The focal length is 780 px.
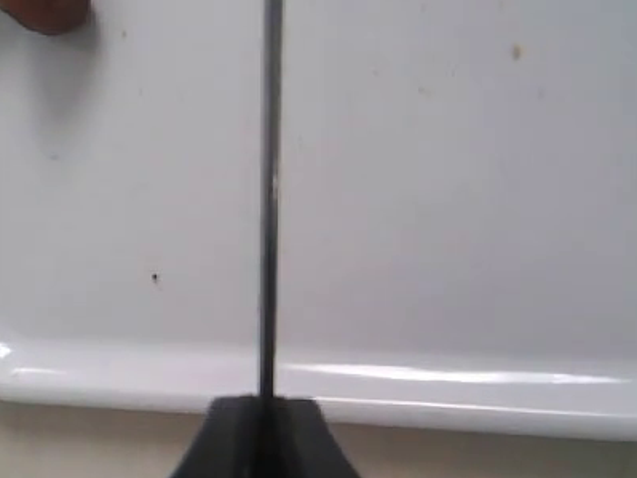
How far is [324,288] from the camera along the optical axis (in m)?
0.237

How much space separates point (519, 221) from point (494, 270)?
0.051 feet

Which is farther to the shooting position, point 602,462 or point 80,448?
point 80,448

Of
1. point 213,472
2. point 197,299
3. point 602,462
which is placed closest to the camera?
point 213,472

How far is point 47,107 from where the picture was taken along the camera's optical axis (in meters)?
0.254

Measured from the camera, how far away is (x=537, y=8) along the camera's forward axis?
22.5 centimetres

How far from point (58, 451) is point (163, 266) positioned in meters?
0.072

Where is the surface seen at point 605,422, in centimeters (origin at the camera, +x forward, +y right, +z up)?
(21.7, 7.6, -4.9)

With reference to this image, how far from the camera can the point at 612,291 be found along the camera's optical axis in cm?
22.2

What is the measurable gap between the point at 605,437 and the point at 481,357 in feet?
0.123

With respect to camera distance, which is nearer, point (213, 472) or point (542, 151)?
point (213, 472)

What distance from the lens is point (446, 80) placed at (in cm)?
23.0

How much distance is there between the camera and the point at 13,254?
10.12 inches

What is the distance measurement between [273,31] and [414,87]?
4.6 cm

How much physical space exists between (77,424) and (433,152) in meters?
0.143

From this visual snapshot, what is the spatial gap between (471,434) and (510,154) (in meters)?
0.080

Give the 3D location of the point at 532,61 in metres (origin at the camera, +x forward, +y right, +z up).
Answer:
(0.225, 0.059, 0.049)

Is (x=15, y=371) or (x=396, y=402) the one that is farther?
(x=15, y=371)

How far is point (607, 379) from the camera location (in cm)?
22.2

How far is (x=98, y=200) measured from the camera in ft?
0.823

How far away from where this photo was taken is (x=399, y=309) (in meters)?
0.233

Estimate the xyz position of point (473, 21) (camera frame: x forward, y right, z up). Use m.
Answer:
(0.228, 0.044, 0.061)

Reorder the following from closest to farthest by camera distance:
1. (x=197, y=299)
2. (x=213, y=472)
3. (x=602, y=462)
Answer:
(x=213, y=472)
(x=602, y=462)
(x=197, y=299)
